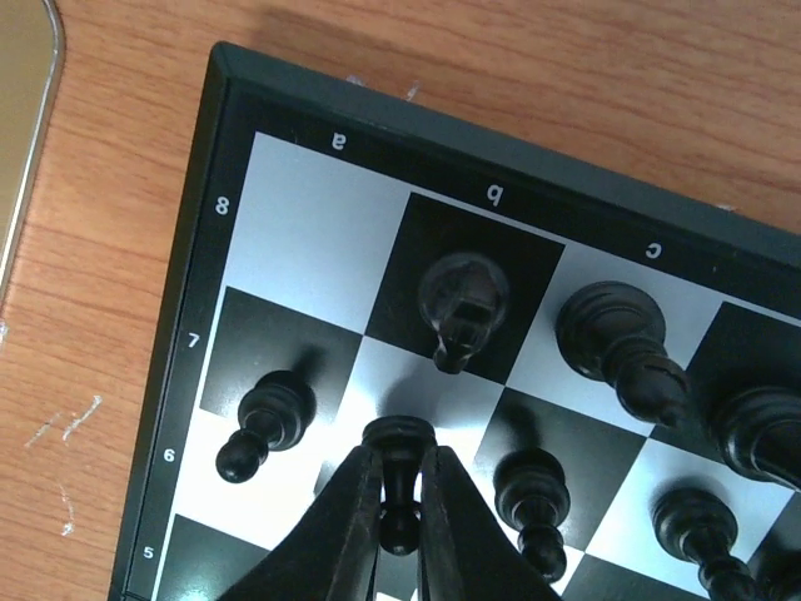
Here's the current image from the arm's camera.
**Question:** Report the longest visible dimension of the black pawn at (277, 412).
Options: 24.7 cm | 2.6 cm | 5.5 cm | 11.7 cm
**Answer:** 2.6 cm

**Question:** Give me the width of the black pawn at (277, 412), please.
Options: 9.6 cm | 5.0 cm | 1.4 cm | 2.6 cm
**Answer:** 1.4 cm

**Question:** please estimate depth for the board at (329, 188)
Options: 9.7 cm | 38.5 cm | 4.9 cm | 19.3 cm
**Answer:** 9.7 cm

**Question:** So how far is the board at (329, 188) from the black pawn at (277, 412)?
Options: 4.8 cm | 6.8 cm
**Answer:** 4.8 cm

